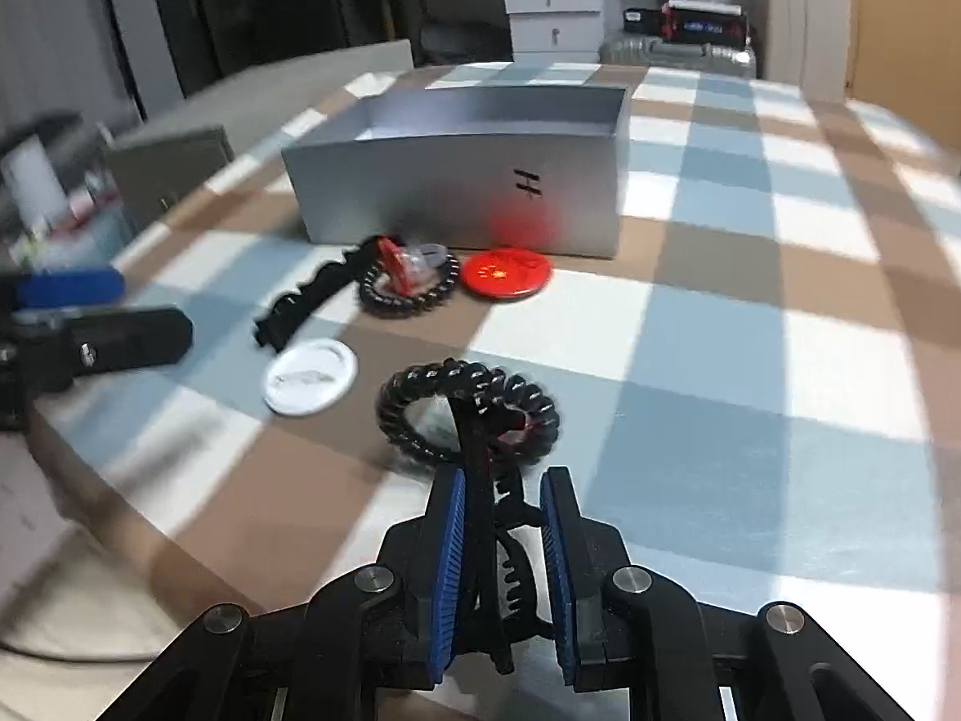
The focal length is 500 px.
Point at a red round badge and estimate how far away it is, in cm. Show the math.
Location: (497, 274)
Edges: (461, 273), (551, 273)
Span in pixels = 551 - 461 = 90 px
Actual span ≈ 4.1 cm
Distance = focal length * actual span / span in pixels = 500 * 4.1 / 90 = 22.8 cm
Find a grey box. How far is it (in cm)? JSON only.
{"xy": [456, 167], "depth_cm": 22.7}
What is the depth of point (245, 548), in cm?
14.4
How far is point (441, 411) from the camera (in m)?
0.17
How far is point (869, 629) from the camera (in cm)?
10.0
